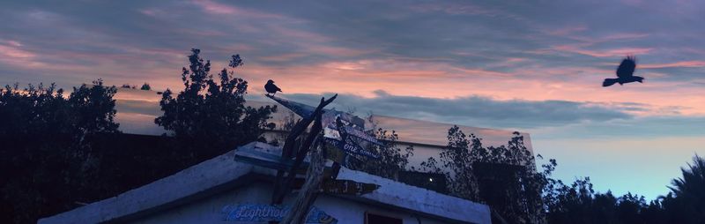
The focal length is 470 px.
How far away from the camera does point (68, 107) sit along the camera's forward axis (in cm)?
1759

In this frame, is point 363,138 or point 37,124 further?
point 37,124

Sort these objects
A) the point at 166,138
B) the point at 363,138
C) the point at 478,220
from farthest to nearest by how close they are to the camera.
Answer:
the point at 166,138 > the point at 478,220 > the point at 363,138

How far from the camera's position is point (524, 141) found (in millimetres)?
27672

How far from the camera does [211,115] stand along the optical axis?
1897 centimetres

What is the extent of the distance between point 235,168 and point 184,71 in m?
12.0

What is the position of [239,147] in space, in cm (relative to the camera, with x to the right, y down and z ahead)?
(-230, 73, 952)

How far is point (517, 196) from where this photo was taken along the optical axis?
67.2ft

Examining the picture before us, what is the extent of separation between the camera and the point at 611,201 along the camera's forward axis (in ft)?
65.6

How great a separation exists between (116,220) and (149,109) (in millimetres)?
12590

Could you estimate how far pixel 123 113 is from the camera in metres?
21.5

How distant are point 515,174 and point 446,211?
388 inches

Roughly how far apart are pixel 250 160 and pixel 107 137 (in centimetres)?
1242

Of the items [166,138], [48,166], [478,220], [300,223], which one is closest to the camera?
[300,223]

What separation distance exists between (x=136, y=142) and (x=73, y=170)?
204 inches

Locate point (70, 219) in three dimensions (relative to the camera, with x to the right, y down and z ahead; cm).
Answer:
(-654, 249, 1088)

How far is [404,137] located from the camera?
85.0 feet

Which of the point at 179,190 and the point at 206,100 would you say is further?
the point at 206,100

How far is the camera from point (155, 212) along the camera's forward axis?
10633 mm

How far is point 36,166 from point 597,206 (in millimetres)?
21407

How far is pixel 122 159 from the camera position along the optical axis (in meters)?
19.3

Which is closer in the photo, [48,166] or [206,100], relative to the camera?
[48,166]

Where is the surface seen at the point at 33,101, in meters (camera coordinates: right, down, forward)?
(-12.49, -0.40, 18.36)
